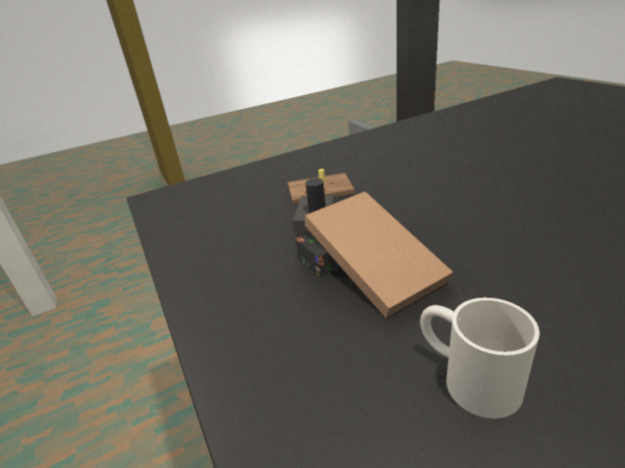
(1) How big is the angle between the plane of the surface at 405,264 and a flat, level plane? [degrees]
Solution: 17
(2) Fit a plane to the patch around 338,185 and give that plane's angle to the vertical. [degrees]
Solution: 90
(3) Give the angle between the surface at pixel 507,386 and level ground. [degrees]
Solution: 90
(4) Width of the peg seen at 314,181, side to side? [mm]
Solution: 29
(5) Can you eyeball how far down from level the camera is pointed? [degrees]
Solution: 31
